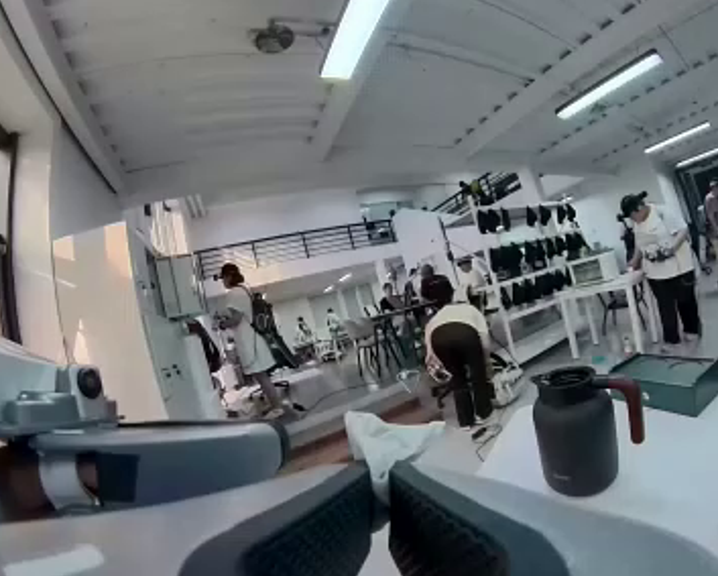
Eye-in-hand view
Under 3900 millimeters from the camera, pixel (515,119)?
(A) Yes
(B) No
A
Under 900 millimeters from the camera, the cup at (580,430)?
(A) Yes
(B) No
A
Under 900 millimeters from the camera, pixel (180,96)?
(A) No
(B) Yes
A
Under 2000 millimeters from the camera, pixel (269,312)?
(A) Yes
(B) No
B
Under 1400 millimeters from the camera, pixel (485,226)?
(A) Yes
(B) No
B
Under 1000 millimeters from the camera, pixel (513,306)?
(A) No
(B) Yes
A
